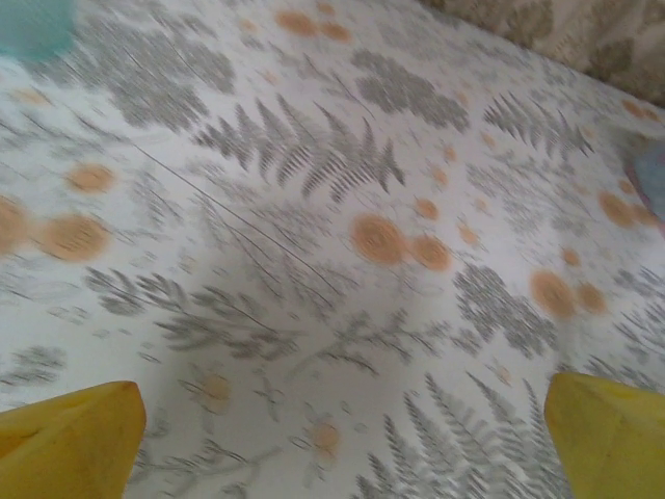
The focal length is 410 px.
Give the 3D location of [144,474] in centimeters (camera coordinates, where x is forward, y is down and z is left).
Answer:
(16.4, 9.2, 7.8)

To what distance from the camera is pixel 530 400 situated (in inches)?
9.86

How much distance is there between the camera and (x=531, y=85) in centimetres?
49.0

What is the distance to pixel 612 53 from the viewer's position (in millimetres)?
561

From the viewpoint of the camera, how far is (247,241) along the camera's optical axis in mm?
238

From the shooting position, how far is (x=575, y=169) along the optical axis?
0.42 m

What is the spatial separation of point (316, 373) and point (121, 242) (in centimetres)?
12.3

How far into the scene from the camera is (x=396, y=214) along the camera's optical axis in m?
0.29

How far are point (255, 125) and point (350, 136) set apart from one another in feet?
0.25

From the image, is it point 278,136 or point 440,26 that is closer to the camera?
point 278,136

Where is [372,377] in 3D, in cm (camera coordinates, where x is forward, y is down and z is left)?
(22.2, 7.0, -2.0)

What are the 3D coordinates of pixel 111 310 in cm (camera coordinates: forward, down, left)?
(19.2, 2.9, 10.7)

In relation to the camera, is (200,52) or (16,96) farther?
(200,52)

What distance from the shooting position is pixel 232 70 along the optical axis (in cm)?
31.1

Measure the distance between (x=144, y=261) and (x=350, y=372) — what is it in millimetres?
124

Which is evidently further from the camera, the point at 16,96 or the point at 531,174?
the point at 531,174

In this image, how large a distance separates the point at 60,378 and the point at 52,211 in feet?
0.29

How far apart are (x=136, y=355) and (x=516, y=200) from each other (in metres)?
0.32

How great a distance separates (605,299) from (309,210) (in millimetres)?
255

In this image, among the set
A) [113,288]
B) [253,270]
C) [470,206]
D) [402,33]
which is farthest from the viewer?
[402,33]

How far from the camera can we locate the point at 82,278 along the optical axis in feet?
0.64

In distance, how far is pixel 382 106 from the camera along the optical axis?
14.03 inches

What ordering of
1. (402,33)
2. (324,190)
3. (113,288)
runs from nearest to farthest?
(113,288), (324,190), (402,33)
